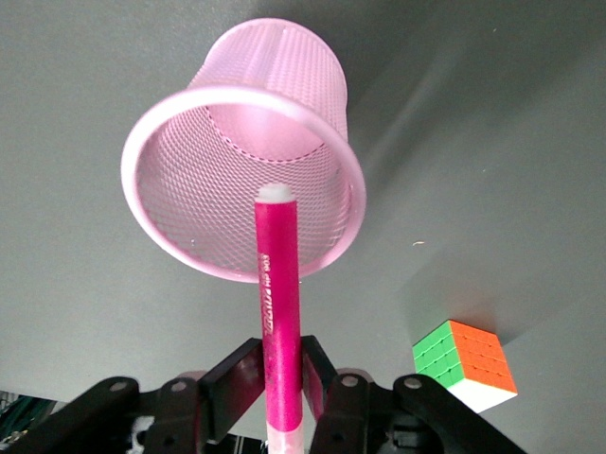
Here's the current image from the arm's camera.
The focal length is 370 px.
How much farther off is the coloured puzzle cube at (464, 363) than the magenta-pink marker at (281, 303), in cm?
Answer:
18.4 centimetres more distance.
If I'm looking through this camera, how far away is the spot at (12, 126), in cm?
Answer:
Roughly 22.9 centimetres.
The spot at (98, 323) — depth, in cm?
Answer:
That's 38.5 centimetres.
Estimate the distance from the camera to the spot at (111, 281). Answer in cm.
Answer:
Maybe 33.5 centimetres.
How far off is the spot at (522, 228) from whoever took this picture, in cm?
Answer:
Roughly 26.6 centimetres.
